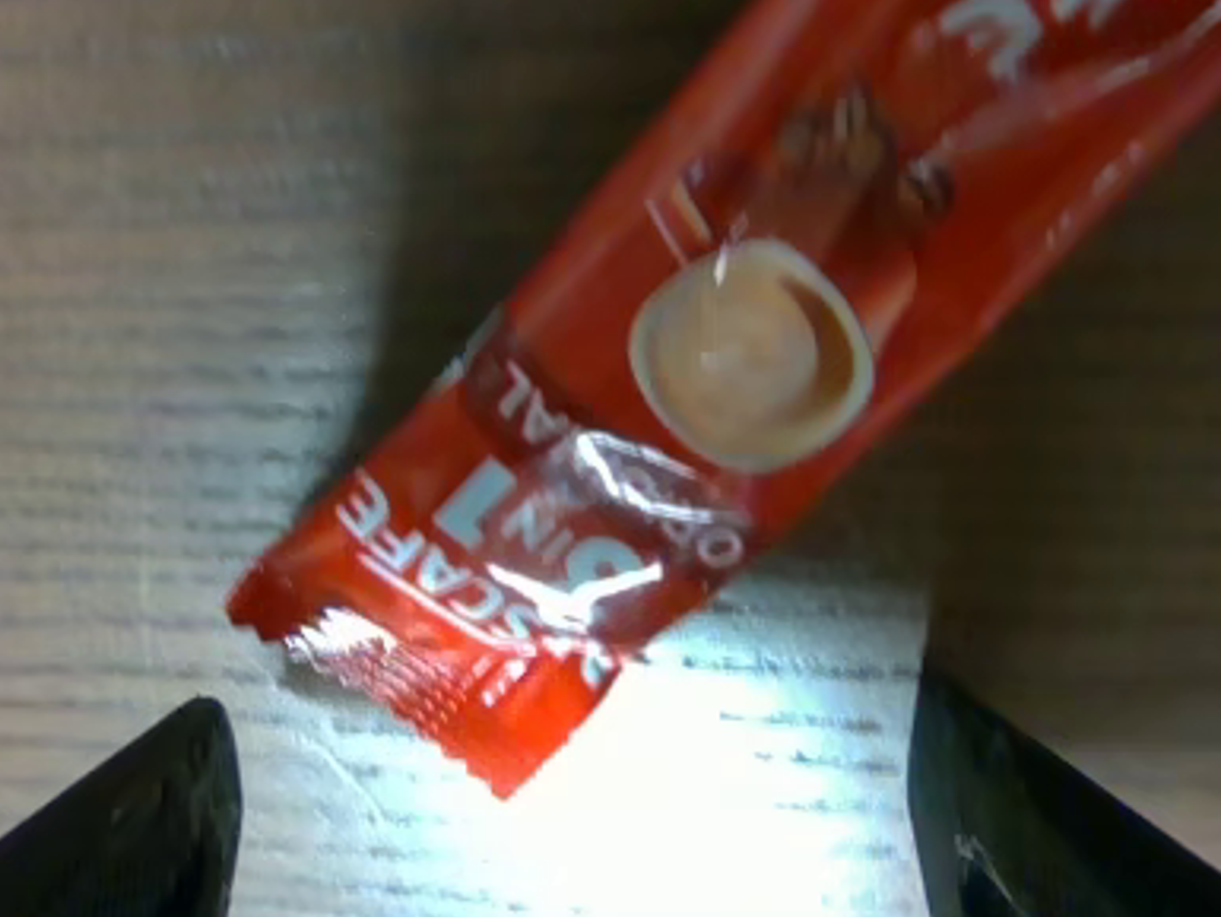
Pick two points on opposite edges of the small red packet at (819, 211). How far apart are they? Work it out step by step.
True span: about 2.8 cm
Endpoints: (693, 83), (962, 357)
Span in the image = sqrt((962 - 693)^2 + (357 - 83)^2) = 384 px
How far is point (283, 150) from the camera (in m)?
0.090
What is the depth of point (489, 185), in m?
0.088
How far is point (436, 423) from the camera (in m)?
0.083
